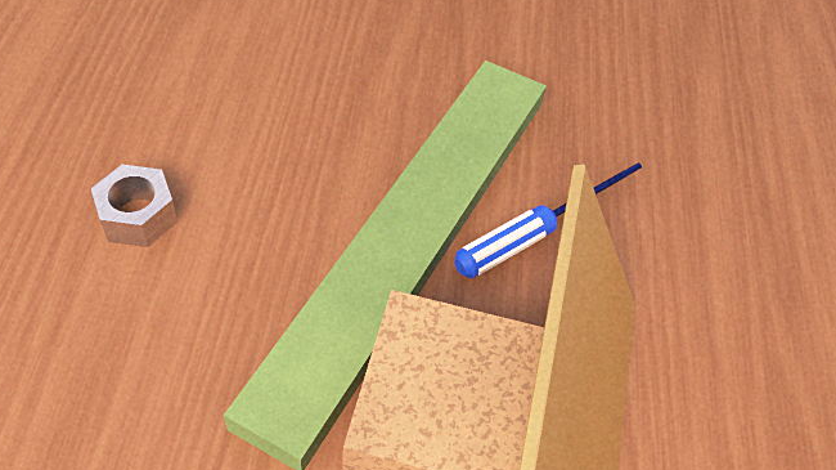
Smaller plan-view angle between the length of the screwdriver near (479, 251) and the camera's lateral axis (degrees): 36 deg
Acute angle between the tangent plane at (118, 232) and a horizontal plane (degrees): 90 deg
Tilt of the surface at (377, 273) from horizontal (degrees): 0 deg
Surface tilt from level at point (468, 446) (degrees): 0 deg
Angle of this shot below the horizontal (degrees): 54 deg
